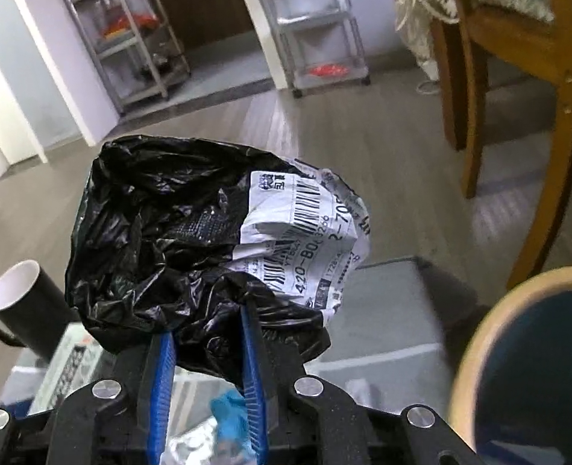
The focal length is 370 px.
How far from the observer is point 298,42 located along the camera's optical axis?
150.9cm

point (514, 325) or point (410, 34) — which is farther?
point (410, 34)

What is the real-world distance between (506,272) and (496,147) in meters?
0.451

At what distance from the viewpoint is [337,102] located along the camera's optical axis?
1367 millimetres

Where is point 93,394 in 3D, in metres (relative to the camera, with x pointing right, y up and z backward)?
(-0.041, -0.036, -0.068)

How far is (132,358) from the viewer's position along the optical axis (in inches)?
3.48

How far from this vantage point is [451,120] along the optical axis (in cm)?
89.4

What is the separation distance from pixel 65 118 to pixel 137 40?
639 millimetres

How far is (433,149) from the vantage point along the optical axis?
3.180 ft

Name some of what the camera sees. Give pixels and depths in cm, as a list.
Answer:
- crumpled black plastic mailer bag (172, 243): 11.2 cm

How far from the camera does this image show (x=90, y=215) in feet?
0.357

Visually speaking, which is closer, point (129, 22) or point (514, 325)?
point (514, 325)

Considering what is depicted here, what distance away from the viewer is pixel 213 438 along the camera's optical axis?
0.277 meters

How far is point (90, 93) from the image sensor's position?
1884 mm

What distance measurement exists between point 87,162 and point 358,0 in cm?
152.8

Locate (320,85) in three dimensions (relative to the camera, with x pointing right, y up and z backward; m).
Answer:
(0.167, 0.626, -1.516)

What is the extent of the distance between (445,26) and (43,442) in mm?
945

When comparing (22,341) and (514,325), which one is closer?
(514,325)
